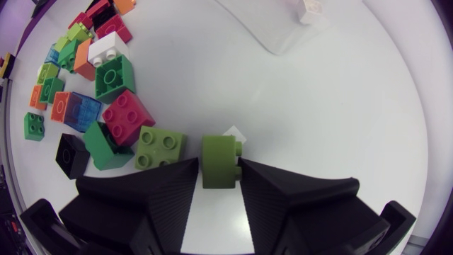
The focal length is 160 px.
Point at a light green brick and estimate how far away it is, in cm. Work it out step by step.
Location: (219, 161)
Edge pixels: (201, 162), (235, 162)
Span in pixels = 235 - 201 = 34 px
Actual span: about 1.9 cm
Depth = focal length * actual span / span in pixels = 160 * 1.9 / 34 = 8.9 cm
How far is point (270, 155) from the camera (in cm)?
12.2
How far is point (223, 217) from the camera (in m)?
0.11
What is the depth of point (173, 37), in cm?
13.9
